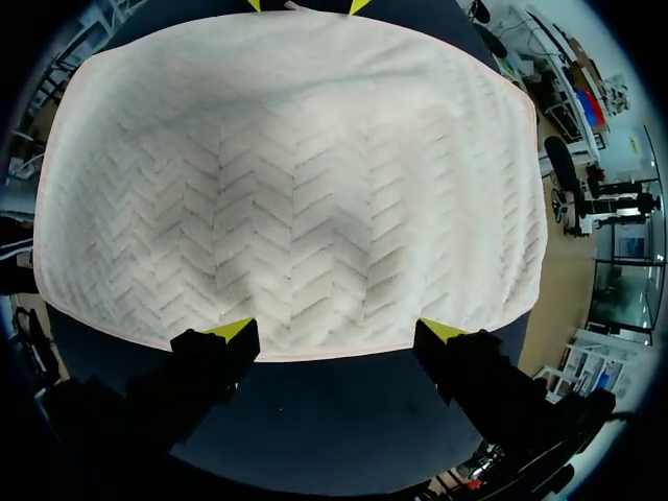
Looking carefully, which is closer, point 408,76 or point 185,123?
point 185,123

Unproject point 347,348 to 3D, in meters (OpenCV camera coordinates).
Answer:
(0.006, 0.072, 0.146)

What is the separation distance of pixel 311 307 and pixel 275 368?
58mm

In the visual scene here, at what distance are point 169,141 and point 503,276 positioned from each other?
1.066 ft

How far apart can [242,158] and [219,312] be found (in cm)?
10.6

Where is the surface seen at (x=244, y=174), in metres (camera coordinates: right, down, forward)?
(-0.063, -0.049, 0.132)

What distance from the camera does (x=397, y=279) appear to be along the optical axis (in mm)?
150

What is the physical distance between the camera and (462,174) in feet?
0.533

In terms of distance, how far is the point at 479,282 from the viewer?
168mm

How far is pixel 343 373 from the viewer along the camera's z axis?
150mm

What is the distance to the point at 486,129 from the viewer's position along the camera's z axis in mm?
170

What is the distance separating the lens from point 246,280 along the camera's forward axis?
0.434ft

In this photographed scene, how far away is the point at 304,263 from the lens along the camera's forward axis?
13.9cm

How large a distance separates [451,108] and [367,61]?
3.54 inches

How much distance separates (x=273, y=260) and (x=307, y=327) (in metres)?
0.050

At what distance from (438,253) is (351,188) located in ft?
0.270

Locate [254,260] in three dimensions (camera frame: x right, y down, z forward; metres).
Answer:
(-0.054, 0.008, 0.133)

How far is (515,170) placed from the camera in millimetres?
177

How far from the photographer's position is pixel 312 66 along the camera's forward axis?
136 millimetres
